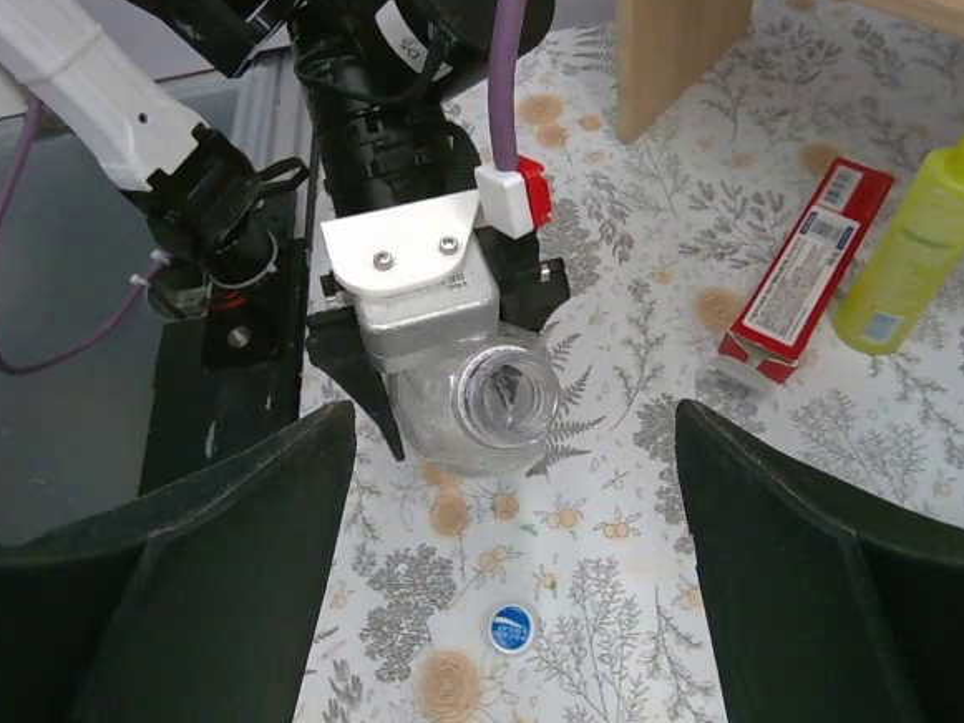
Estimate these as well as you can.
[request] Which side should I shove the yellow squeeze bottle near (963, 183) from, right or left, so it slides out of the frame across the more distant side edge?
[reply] Right.
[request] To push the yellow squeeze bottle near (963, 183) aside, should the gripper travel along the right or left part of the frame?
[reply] Right.
